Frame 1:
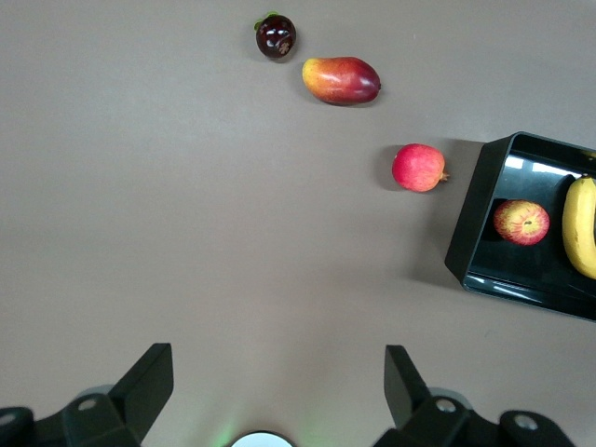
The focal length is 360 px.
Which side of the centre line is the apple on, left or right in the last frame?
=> right
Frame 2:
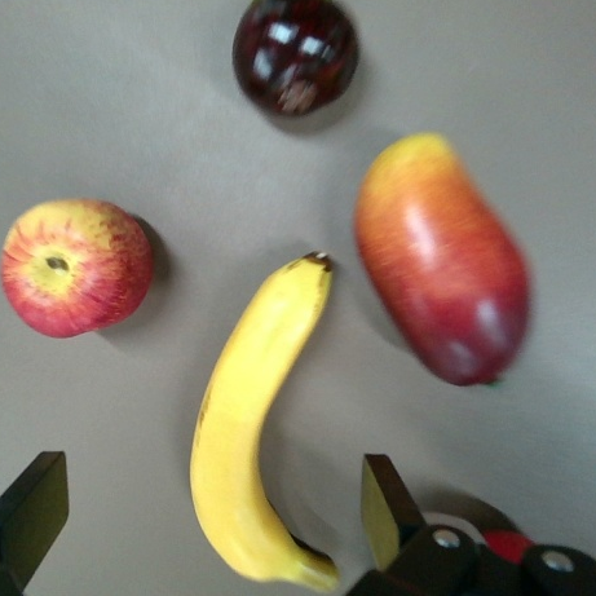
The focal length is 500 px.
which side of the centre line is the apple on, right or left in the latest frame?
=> left
